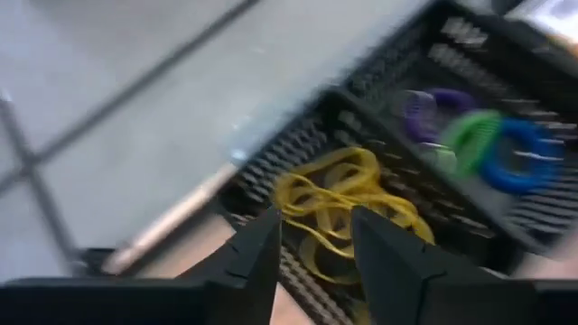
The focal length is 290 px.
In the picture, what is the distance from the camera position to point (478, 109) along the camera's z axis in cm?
22.8

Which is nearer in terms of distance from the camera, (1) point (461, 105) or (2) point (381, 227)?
(2) point (381, 227)

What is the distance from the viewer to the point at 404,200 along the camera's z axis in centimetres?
20.0

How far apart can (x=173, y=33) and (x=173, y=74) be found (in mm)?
166

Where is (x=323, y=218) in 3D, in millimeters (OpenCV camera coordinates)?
(24, 39, 217)

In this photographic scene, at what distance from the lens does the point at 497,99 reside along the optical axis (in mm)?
225

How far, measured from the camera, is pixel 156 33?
0.97 metres

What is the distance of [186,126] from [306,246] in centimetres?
70.5

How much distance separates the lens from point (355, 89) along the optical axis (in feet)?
0.70

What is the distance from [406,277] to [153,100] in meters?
0.95

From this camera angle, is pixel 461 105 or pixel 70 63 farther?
pixel 70 63

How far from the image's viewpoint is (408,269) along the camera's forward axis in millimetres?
66

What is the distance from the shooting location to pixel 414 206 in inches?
7.91

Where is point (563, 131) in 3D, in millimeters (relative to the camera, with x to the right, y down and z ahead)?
(192, -24, 205)

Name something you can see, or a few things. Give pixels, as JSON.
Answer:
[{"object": "yellow bands", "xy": [348, 203]}]

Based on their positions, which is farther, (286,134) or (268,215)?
(286,134)

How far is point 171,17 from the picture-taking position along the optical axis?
0.97 m

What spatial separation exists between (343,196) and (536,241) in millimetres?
110
